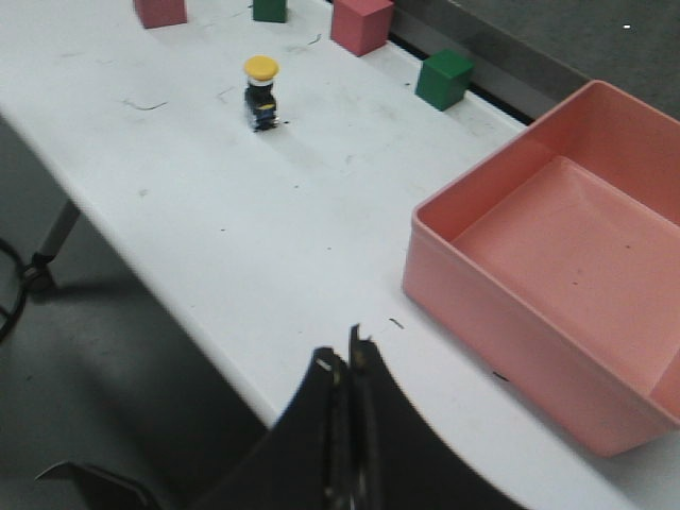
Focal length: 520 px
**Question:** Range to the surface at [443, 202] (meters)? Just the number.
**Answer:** 0.455

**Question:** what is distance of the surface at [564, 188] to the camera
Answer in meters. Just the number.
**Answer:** 0.599

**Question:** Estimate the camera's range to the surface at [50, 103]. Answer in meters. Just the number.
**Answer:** 0.607

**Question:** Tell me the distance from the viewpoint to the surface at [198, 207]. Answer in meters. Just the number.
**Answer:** 0.534

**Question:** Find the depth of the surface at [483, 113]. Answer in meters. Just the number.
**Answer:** 0.678

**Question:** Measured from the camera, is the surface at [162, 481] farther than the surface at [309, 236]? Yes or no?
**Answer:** Yes.

